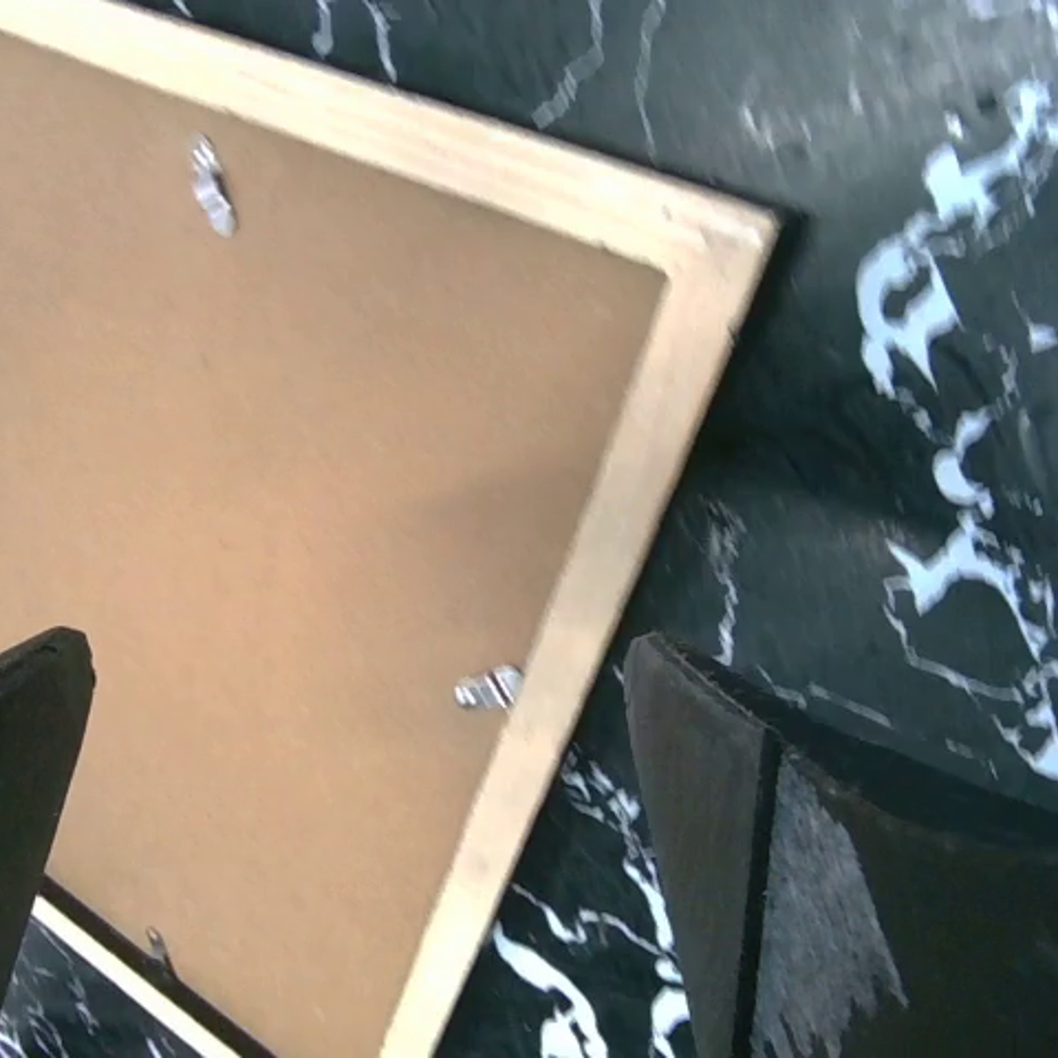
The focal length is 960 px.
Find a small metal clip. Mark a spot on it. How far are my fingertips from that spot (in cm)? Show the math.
Where the fingertips would meet: at (352, 652), depth ≈ 14.9 cm
Small metal clip: at (210, 177), depth ≈ 23.3 cm
Ahead = object depth - fingertip depth = 23.3 - 14.9 = 8.4 cm
Right of the fingertips ≈ -3.9 cm
Down from the fingertips ≈ -10.6 cm
Distance = √(ahead² + right² + down²) = √(8.4² + (-3.9)² + (-10.6)²) = 14.1 cm
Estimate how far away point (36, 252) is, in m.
0.274
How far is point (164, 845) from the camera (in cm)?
33.8
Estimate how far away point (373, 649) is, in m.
0.258
